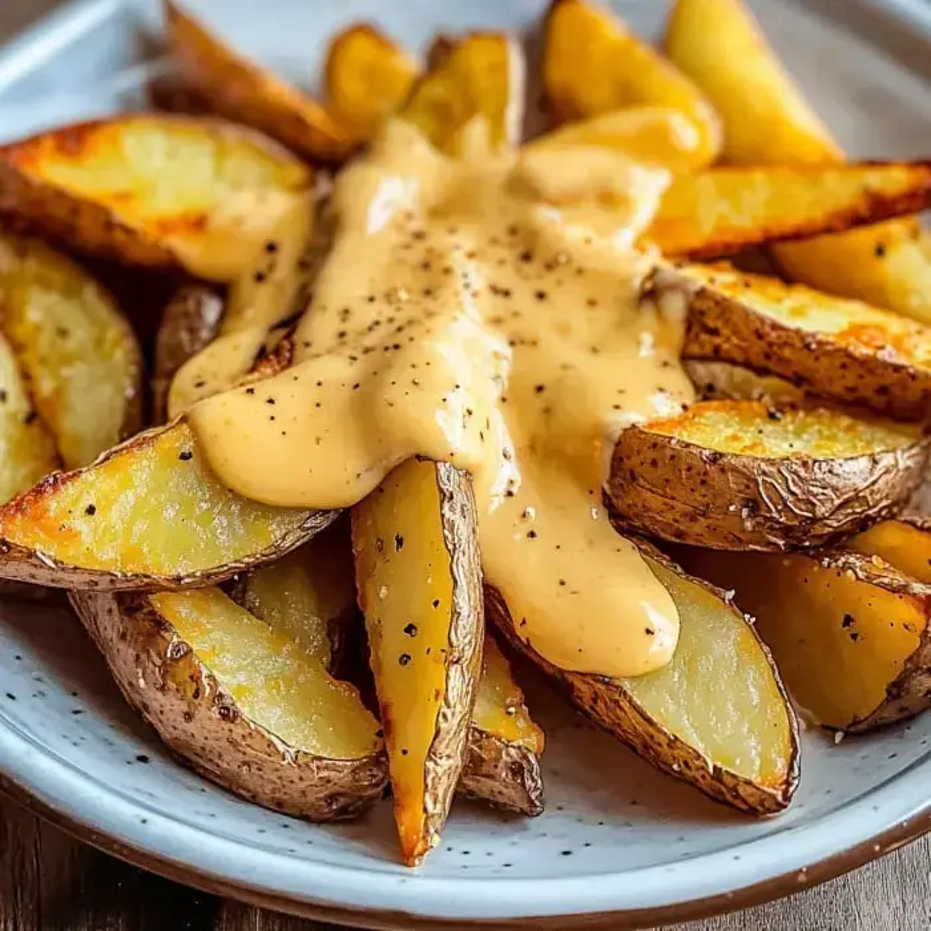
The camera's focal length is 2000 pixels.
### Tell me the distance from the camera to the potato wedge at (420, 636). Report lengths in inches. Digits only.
13

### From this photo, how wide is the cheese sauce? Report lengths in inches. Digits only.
4

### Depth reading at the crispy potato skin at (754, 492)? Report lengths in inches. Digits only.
14

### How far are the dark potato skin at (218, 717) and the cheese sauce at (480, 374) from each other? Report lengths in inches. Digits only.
3

